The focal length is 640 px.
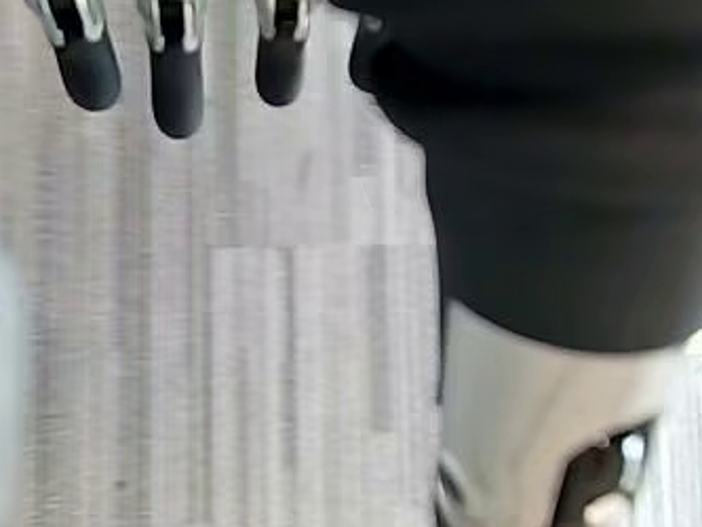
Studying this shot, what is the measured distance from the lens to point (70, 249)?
52.5 cm

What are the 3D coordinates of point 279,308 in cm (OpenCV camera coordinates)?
(-7.4, 4.6, 65.6)

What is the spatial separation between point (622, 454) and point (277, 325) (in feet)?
1.91

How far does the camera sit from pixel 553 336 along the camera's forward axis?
2.89 inches

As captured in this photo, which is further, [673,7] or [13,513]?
[13,513]

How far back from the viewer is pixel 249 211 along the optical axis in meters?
0.64

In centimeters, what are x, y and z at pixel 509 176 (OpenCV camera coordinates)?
(1.5, -0.9, 6.4)

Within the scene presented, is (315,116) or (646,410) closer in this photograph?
(646,410)

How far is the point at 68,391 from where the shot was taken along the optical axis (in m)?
0.52

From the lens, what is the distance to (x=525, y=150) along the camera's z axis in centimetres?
6.2

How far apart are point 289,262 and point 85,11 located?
20.64 inches

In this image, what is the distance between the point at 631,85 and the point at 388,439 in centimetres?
71.5

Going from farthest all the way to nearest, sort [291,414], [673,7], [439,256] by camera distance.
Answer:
[291,414], [439,256], [673,7]

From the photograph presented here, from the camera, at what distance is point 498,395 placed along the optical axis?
0.263 feet

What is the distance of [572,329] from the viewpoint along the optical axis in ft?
0.24

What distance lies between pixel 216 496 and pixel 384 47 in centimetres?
61.5

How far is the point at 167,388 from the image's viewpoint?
582mm

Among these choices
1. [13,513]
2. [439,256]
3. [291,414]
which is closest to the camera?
[439,256]

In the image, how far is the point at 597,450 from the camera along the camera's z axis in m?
0.08

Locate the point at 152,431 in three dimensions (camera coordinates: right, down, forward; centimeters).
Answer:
(-18.2, 15.4, 57.3)

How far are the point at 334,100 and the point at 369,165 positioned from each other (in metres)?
0.08

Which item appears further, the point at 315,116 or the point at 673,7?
the point at 315,116
